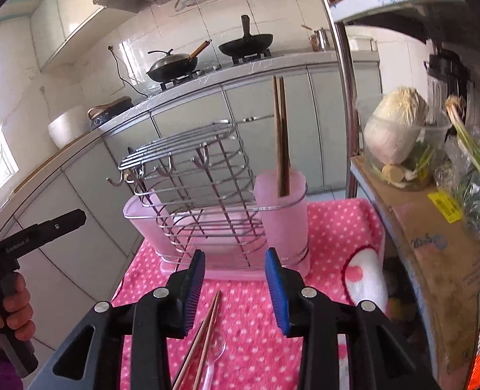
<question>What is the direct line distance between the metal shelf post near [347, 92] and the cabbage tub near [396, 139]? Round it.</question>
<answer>7 in</answer>
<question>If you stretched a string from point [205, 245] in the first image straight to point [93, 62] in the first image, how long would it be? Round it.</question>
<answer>76 in</answer>
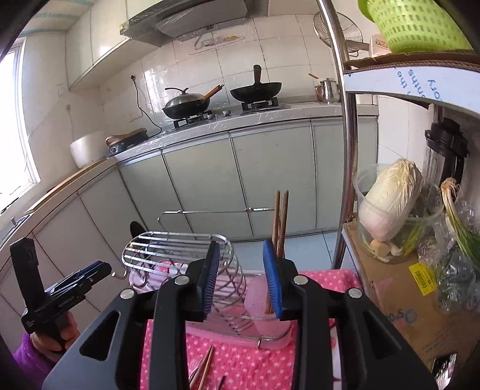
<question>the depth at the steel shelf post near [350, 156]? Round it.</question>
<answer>15 in</answer>
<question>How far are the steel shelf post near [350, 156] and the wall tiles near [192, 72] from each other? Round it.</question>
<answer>53 in</answer>
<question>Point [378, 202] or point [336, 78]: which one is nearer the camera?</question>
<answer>point [378, 202]</answer>
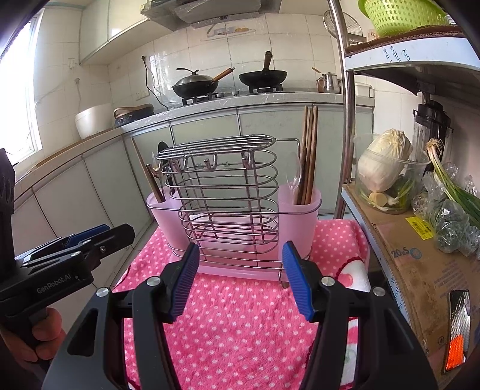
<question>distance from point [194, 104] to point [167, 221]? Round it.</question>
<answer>31 in</answer>
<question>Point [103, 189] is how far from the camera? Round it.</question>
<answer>33 in</answer>
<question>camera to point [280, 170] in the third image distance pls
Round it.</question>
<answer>40 in</answer>
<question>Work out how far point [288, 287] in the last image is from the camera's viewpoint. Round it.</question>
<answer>11 in</answer>
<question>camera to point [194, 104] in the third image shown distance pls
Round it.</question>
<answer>34 in</answer>
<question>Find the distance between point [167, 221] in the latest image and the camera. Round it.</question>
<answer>12 in</answer>
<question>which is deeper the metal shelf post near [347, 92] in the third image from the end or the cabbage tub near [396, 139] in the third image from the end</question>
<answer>the metal shelf post</answer>
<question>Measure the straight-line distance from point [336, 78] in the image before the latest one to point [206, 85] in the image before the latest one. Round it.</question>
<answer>40 in</answer>
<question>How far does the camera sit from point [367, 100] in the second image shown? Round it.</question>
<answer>26 in</answer>
